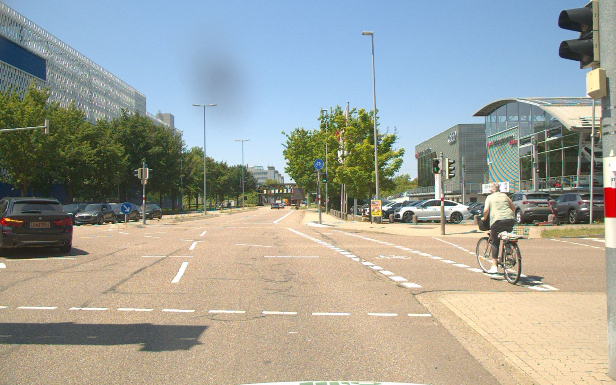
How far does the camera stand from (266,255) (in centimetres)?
1329

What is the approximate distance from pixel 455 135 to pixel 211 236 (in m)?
60.7

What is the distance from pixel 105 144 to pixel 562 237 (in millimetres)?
59303

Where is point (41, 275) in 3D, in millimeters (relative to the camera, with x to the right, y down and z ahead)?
(-5313, 1594, 10120)

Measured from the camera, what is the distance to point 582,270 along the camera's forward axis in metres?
10.4

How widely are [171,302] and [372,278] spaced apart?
3807mm

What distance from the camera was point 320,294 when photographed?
800cm

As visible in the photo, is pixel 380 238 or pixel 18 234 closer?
pixel 18 234

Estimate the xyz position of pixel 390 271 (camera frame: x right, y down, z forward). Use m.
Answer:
(1.55, 1.58, 10.39)

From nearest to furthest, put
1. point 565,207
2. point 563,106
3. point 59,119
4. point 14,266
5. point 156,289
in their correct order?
1. point 156,289
2. point 14,266
3. point 565,207
4. point 563,106
5. point 59,119

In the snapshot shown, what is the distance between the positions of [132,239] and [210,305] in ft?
42.0

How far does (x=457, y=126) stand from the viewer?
7415cm

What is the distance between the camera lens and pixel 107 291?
823 centimetres

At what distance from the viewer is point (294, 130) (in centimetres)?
6566

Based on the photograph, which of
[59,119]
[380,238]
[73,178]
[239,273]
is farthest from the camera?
[73,178]

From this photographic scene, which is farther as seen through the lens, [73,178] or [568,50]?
[73,178]

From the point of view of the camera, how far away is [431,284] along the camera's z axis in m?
9.00

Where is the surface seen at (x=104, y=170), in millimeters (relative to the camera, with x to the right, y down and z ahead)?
(-25936, -2275, 64269)

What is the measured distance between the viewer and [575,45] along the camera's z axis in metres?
4.68

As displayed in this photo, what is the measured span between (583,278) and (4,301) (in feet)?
31.7

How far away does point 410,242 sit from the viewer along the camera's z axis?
16.8m

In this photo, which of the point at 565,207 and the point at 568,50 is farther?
the point at 565,207

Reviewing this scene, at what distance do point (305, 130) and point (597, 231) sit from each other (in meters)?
47.3
